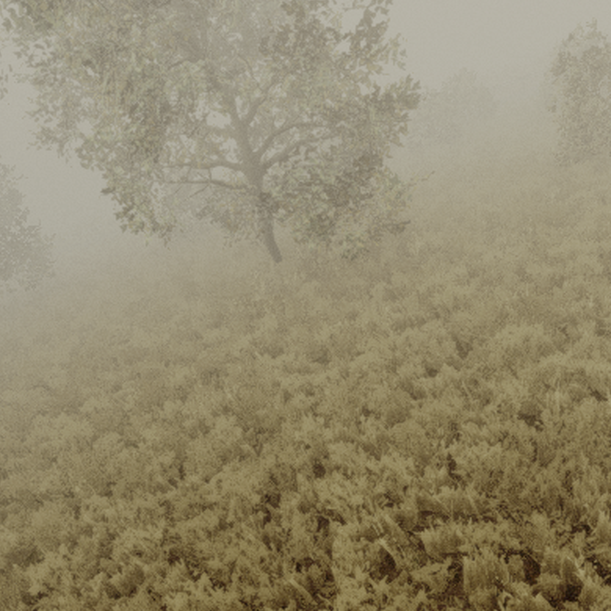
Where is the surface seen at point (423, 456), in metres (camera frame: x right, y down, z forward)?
(1.28, 1.66, 5.25)

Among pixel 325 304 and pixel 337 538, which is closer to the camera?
pixel 337 538

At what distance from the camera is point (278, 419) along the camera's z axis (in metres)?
6.47

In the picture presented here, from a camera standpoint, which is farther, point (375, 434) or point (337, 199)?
point (337, 199)

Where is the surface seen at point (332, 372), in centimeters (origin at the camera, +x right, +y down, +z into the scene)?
(41, 102, 733)

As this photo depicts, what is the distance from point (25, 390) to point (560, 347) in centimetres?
1034

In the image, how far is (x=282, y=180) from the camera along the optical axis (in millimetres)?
14319

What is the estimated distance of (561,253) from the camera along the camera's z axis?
8.50 meters

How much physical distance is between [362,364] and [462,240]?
4421mm

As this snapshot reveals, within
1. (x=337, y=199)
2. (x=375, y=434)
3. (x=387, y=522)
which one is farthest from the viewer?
(x=337, y=199)

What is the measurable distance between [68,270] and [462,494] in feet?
99.0

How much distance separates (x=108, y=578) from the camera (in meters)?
5.09

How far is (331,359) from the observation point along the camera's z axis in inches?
313

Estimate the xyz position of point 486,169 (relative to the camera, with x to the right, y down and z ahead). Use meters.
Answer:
(5.45, -3.96, 15.64)

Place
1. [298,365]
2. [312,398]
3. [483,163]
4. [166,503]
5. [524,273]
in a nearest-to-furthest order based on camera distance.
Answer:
[166,503], [312,398], [298,365], [524,273], [483,163]

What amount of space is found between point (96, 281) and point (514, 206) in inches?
715

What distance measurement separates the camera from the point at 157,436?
6821mm

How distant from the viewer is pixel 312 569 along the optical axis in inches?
165

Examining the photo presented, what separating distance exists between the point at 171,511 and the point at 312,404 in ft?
8.15

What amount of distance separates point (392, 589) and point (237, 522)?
1.89 m

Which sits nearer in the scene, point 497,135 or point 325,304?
point 325,304

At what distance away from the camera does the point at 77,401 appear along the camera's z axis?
9.79m
